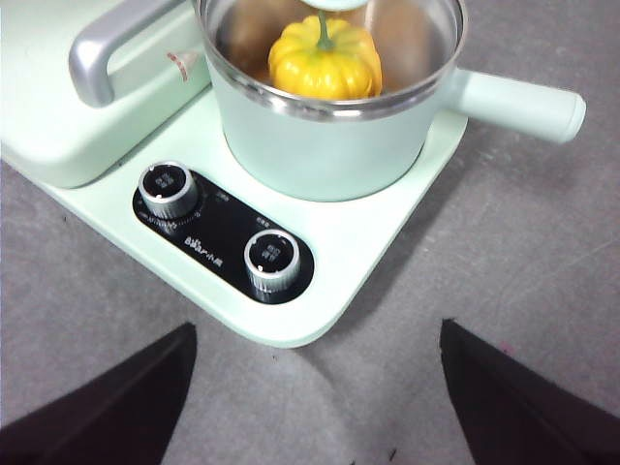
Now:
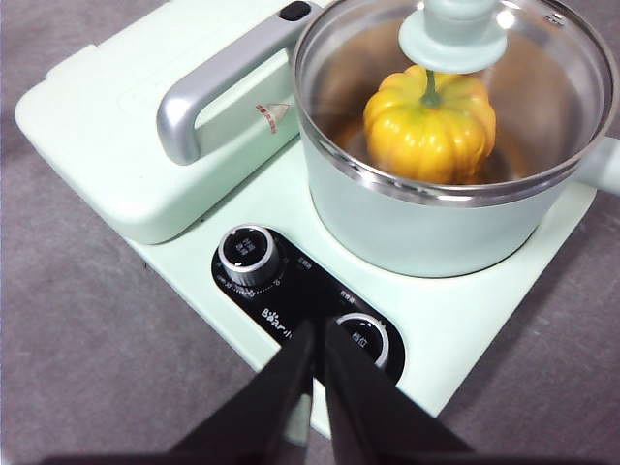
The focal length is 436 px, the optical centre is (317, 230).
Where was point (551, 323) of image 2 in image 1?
[437, 240]
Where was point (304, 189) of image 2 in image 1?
[218, 133]
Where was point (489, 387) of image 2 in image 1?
[389, 295]
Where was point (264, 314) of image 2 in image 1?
[187, 242]
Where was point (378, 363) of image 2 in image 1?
[289, 267]
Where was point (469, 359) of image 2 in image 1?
[367, 262]
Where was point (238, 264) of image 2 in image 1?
[159, 196]
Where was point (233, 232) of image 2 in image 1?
[152, 169]
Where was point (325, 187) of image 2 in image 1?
[236, 121]
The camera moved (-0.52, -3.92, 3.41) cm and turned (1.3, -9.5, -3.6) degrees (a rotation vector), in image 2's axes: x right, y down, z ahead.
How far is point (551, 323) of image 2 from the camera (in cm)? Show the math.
In image 1: (437, 240)
Lens distortion: small
Corrected for the turn = (437, 240) rotated by (-1.3, 9.5, 3.6) degrees = (518, 261)
Shift in y = 261 − 323 = -62 px
Pixels from centre = 261 − 230 = 31 px
Depth = (focal length × move down − pixels from centre × move ahead) / shift = (436 × (-3.92) − 31 × 3.41) / (-62) = (-1709.12 − 105.71) / (-62) = -1814.83 / (-62) = 29.3 cm
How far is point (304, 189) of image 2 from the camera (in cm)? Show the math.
In image 1: (218, 133)
Lens distortion: small
Corrected for the turn = (218, 133) rotated by (-1.3, 9.5, 3.6) degrees = (298, 142)
Shift in y = 142 − 189 = -47 px
Pixels from centre = 142 − 230 = -88 px
Depth = (focal length × move down − pixels from centre × move ahead) / shift = (436 × (-3.92) − (-88) × 3.41) / (-47) = (-1709.12 − (-300.08)) / (-47) = -1409.04 / (-47) = 30.0 cm
